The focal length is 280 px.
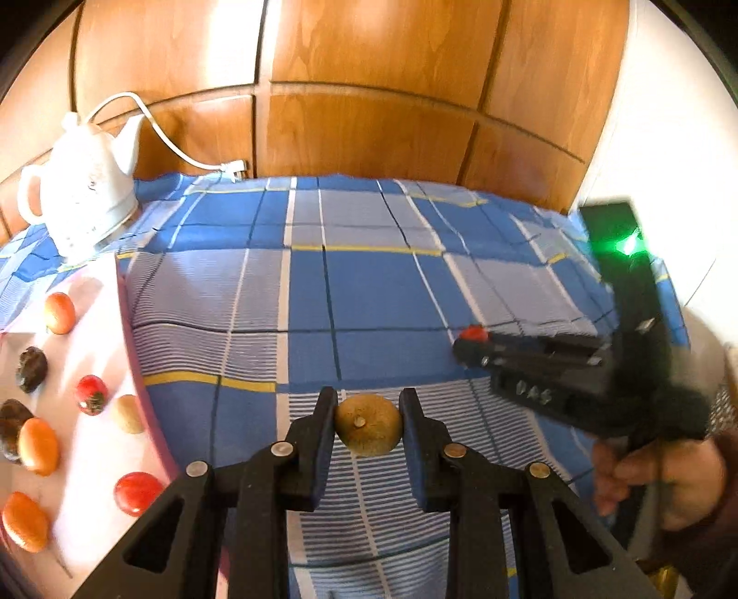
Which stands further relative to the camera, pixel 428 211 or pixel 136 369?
pixel 428 211

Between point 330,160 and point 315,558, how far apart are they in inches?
20.13

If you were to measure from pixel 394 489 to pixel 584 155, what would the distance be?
809 millimetres

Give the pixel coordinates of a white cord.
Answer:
[158, 131]

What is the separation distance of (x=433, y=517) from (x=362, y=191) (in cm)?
40.2

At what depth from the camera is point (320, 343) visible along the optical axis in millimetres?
200

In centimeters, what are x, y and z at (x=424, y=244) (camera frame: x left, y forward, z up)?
(-6.7, 31.6, 8.9)

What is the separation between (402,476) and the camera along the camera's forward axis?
0.143m

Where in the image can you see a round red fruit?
(138, 493)

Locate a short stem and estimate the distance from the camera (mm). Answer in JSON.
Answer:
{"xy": [359, 421], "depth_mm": 102}

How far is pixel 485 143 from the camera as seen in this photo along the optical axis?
1.440 feet

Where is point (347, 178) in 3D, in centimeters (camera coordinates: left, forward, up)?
(3.2, 41.7, 23.1)

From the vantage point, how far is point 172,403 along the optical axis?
0.141 meters

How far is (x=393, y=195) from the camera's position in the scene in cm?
39.8

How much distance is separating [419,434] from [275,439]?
9.3cm

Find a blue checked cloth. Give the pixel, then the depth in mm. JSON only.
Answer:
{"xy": [369, 295], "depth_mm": 244}

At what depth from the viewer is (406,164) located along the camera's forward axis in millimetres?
458

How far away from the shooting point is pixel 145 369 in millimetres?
150

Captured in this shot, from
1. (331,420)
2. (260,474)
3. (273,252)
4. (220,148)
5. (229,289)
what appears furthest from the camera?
(220,148)

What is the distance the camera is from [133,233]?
257mm

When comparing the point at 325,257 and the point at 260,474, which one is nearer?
the point at 260,474
